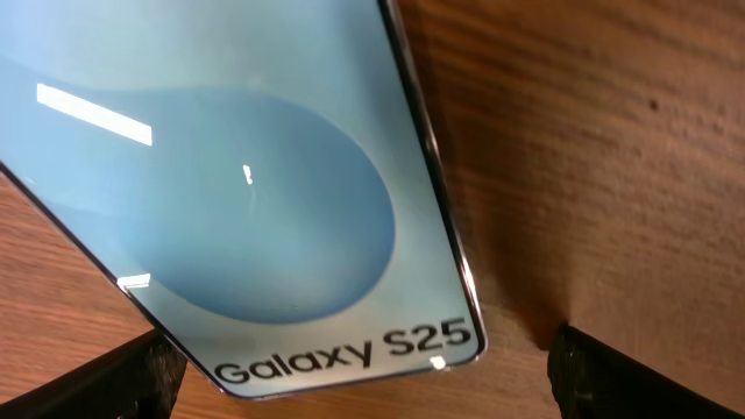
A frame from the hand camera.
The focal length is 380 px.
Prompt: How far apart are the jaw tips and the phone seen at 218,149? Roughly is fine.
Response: Roughly 2 inches.

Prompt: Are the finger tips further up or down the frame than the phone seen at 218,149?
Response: Down.

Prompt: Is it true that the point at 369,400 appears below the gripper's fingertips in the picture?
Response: Yes.

